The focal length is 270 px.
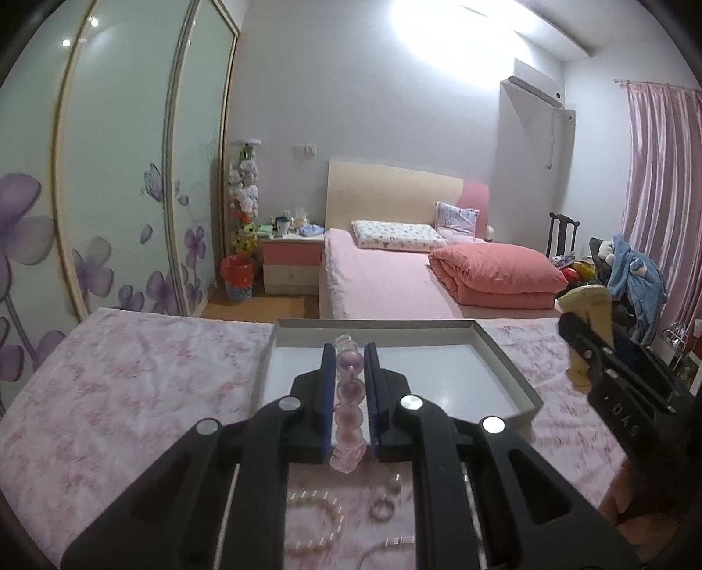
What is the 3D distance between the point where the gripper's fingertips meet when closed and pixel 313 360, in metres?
0.241

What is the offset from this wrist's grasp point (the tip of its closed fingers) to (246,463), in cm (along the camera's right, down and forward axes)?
(-2.3, 0.6, -8.2)

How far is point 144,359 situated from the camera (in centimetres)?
29.4

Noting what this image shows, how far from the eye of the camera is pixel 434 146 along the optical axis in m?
2.041

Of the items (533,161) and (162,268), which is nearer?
(162,268)

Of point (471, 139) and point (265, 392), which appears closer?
point (265, 392)

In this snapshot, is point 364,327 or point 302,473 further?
point 364,327

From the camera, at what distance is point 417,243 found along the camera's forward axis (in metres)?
1.832

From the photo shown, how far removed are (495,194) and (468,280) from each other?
5.442 feet

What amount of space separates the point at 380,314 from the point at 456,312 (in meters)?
0.366

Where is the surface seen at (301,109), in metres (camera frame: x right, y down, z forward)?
(-0.393, -1.417, 1.810)

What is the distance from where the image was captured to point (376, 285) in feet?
4.391

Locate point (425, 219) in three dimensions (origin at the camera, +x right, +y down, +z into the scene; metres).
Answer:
(0.646, -0.566, 2.205)

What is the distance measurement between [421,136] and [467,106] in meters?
0.600

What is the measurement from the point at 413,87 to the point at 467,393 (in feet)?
7.884

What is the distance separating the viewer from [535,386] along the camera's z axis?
0.316m

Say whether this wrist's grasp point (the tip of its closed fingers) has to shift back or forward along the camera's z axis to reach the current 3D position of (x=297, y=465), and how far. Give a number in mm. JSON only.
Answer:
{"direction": "forward", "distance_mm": 79}

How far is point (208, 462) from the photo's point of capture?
48 mm

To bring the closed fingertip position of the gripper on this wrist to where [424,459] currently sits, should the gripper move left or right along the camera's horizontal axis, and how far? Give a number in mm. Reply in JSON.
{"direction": "right", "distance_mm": 17}

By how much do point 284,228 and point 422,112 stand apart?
1538 mm

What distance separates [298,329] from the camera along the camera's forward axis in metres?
0.385

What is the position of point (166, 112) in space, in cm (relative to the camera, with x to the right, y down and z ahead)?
(-96.5, -91.1, 93.6)

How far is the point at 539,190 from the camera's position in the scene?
2288 millimetres

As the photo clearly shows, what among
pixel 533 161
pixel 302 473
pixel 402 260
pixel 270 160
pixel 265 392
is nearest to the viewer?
pixel 302 473

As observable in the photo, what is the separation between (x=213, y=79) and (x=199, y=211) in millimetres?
1009

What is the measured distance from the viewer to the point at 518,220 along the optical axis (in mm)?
2396

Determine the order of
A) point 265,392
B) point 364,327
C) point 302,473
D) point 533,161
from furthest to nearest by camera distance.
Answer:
point 533,161
point 364,327
point 265,392
point 302,473
